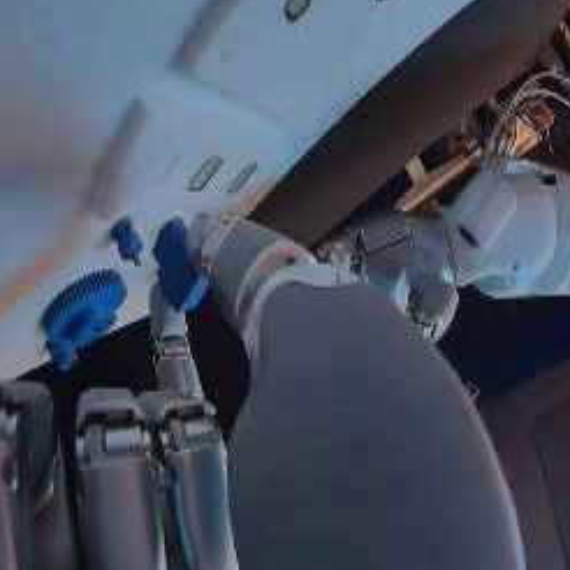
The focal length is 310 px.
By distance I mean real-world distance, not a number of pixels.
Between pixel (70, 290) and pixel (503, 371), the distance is 3188 millimeters.
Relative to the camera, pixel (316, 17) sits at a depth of 117 millimeters.
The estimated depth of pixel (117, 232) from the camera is 154 millimeters.
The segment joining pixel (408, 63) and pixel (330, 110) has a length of 77 millimeters.
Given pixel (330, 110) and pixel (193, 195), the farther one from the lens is pixel (330, 110).
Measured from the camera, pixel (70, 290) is 161 millimeters away.
